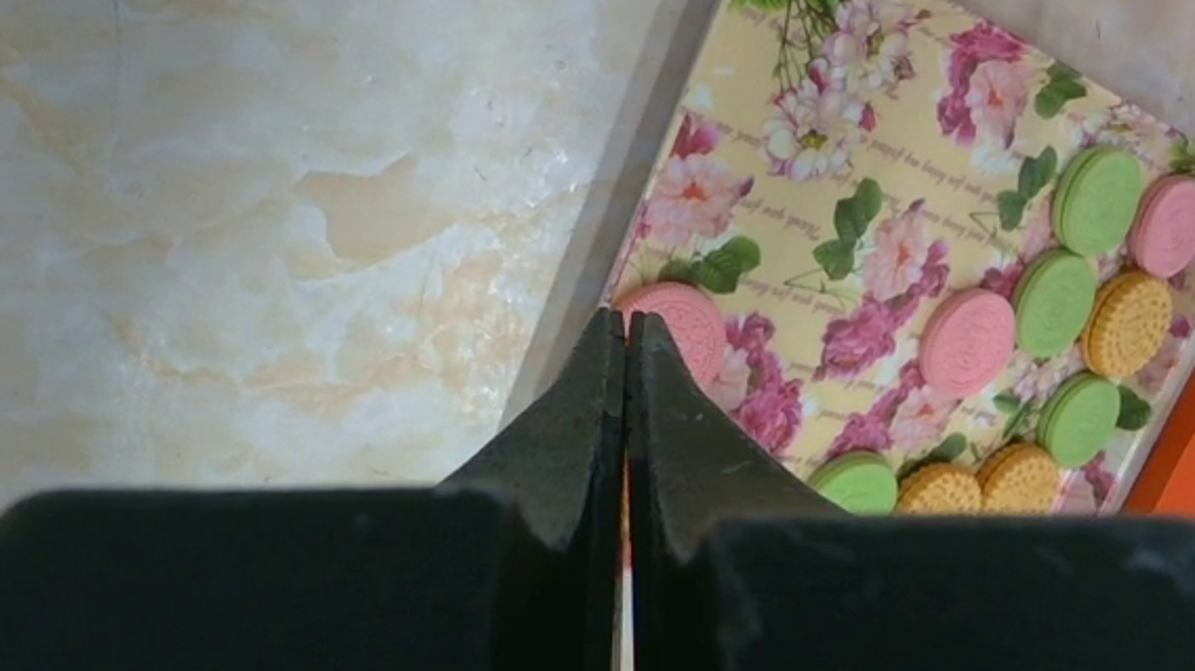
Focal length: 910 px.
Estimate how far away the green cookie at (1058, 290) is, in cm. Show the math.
True span ~ 4.3 cm
Edges: (1028, 351), (1076, 255)
Apparent span = sqrt((1076 - 1028)**2 + (351 - 255)**2) = 107 px
Depth = focal length * true span / apparent span = 910 * 4.3 / 107 = 36.6 cm
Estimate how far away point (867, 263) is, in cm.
32.4
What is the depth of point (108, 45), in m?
0.207
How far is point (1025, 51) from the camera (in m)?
0.317
